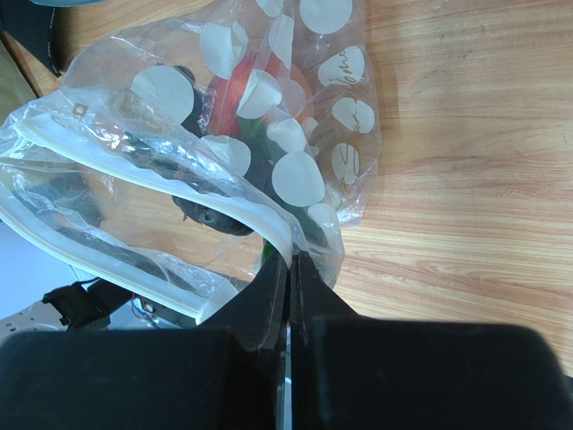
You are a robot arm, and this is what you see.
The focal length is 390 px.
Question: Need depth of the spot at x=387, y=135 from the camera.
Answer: 0.263 m.

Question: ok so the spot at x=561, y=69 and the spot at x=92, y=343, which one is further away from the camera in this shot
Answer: The spot at x=561, y=69.

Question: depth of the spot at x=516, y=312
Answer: 0.271 m.

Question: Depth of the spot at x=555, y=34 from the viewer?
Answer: 0.184 m.

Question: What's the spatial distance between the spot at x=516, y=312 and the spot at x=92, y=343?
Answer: 0.304 m.

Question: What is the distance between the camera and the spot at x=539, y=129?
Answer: 0.208 m.

